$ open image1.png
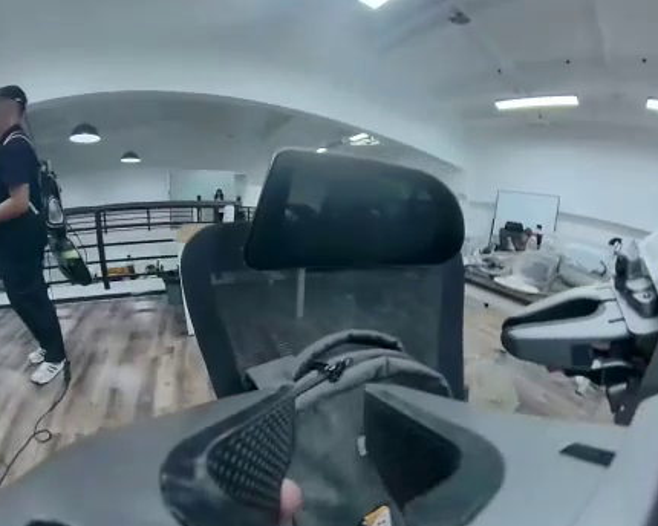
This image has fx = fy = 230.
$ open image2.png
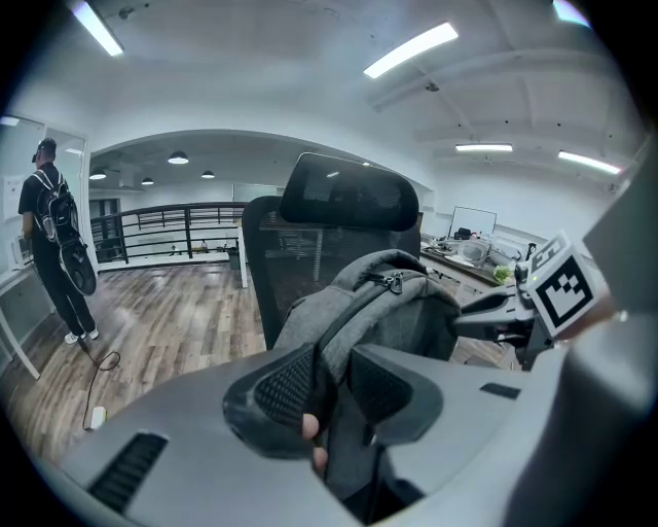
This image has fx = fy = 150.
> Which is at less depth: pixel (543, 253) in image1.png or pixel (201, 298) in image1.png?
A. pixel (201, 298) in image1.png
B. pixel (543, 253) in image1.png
A
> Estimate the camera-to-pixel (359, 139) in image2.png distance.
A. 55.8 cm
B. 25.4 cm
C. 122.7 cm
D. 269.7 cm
D
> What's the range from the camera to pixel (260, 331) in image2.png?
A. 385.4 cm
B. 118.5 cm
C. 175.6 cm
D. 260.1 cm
B
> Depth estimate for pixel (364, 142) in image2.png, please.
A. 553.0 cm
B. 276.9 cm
B
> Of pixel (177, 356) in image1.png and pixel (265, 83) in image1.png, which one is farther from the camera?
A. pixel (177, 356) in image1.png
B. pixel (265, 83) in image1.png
B
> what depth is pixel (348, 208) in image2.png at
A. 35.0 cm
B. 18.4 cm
A
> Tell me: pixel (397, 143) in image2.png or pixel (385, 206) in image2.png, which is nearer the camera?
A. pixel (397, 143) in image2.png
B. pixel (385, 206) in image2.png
B
